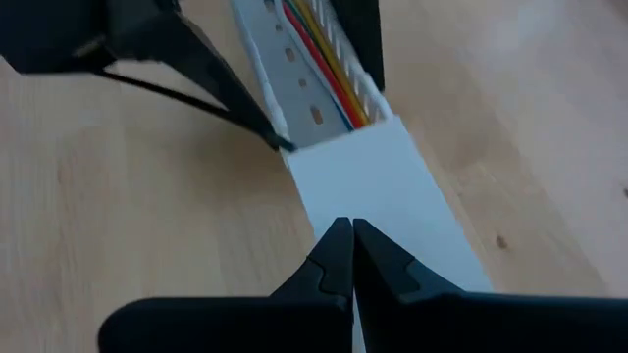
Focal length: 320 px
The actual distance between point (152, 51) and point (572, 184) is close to 21 centimetres.
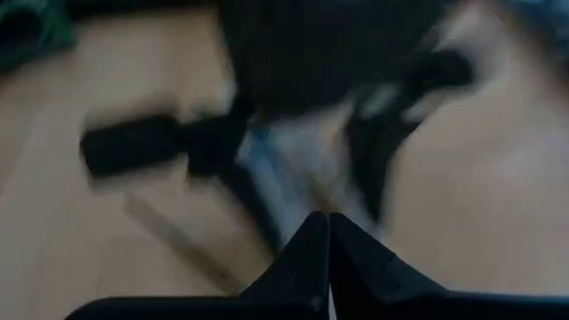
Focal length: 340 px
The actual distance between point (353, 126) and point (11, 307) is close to 23 centimetres.
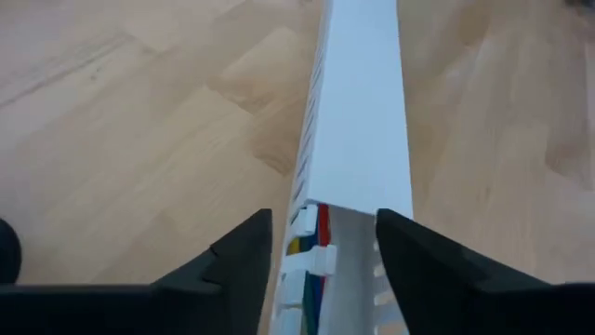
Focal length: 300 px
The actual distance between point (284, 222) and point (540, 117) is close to 28 centimetres.
